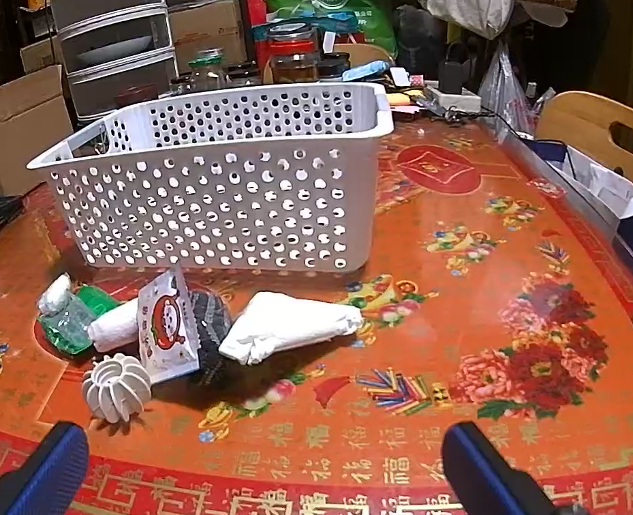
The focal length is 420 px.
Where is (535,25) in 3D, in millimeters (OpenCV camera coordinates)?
(627, -655, 923)

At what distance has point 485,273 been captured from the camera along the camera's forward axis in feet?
1.127

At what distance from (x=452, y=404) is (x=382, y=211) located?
0.805 feet

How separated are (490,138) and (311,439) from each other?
628 mm

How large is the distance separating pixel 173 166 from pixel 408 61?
118.1 cm

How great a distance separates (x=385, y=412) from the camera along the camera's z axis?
234mm

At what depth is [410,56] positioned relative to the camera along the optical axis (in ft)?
4.009

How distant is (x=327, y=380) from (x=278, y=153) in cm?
15.0

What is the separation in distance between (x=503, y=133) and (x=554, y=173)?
18.7cm

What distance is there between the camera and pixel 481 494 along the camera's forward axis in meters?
0.082

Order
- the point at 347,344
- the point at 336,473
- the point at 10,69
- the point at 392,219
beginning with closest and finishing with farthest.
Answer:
the point at 336,473 → the point at 347,344 → the point at 392,219 → the point at 10,69

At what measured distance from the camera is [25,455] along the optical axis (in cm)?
20.1

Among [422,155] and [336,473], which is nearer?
[336,473]

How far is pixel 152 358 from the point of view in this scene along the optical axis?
23.9 centimetres

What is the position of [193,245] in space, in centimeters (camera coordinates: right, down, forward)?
(-10.0, -1.0, 33.1)

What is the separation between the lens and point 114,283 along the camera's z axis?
1.165ft

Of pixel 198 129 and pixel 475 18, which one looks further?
pixel 475 18

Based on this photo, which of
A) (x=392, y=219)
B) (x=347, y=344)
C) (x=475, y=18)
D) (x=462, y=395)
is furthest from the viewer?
(x=475, y=18)

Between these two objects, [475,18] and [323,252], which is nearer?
[323,252]

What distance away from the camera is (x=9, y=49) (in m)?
1.000

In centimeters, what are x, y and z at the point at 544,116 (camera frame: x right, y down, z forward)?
(48.0, -30.3, 75.0)

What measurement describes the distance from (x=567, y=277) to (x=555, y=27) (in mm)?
979

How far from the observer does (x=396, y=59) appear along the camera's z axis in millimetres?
1232
